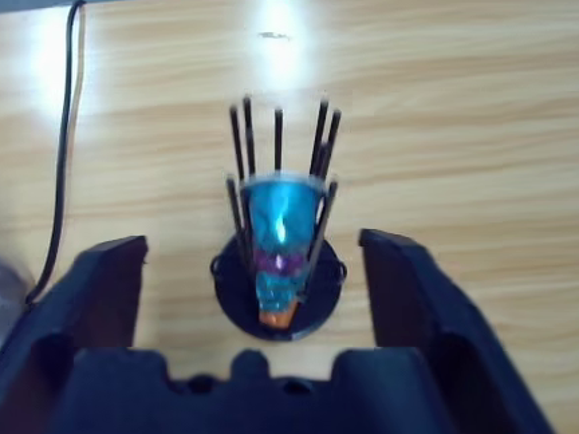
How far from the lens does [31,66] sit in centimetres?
43.7

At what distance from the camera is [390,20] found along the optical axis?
475 mm

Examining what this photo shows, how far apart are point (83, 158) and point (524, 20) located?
497 mm

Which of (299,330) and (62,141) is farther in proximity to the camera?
(62,141)

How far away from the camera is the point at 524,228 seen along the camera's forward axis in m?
0.379

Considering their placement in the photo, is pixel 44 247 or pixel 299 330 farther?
pixel 44 247

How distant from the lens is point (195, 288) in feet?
1.123

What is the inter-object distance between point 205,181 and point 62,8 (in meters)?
0.294

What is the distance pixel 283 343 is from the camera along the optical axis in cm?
32.6

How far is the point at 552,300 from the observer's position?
35.2 centimetres

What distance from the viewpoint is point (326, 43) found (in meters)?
0.461

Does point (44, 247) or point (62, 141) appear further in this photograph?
point (62, 141)

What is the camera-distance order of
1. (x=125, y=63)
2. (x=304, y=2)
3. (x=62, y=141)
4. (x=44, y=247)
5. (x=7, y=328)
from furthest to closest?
1. (x=304, y=2)
2. (x=125, y=63)
3. (x=62, y=141)
4. (x=44, y=247)
5. (x=7, y=328)

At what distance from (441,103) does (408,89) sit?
0.037 metres

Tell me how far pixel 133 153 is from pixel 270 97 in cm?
15.2

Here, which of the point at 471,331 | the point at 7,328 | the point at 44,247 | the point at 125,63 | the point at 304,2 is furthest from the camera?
the point at 304,2

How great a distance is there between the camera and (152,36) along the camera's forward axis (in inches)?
18.10

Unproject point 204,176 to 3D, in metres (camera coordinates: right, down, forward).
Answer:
(-0.083, -0.040, 0.389)

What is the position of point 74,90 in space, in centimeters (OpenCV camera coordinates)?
(-23.1, -13.6, 42.5)

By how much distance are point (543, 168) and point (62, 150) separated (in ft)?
1.536

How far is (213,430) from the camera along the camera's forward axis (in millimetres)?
46

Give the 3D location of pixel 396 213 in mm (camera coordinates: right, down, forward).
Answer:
(98, -2, 380)

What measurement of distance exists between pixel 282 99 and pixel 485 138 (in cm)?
20.5
